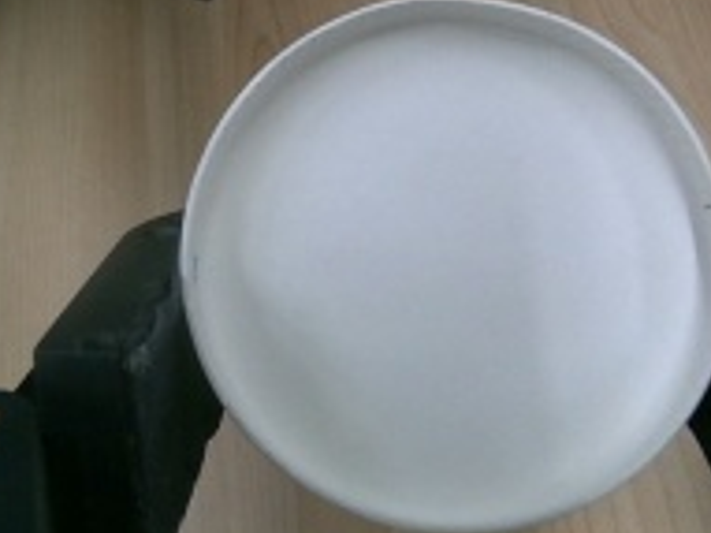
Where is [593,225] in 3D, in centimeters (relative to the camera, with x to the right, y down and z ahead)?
(2.4, -0.4, 8.2)

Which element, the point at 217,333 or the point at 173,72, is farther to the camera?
the point at 173,72

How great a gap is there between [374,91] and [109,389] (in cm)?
4.0

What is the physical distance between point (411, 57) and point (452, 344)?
0.099 ft

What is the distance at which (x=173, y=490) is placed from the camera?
80mm

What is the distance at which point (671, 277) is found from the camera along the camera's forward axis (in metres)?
0.080

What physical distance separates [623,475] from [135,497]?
1.77 inches

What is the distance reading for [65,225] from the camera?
0.280 m

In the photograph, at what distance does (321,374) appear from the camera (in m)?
0.082

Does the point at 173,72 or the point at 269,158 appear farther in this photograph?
the point at 173,72

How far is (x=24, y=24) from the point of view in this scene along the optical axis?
0.334 metres

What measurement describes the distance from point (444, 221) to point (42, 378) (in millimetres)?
41

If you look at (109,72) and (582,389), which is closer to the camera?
(582,389)

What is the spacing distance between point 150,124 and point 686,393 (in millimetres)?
247

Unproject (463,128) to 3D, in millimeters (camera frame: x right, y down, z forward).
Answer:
(11, -15, 84)

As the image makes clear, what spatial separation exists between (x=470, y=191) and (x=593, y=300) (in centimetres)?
1.7

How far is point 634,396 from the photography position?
0.079 m

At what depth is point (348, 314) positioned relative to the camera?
8.3 cm

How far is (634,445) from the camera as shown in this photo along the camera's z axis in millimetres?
78

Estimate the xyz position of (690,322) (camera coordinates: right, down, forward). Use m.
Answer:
(0.033, 0.005, 0.079)

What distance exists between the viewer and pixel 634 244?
3.20 inches
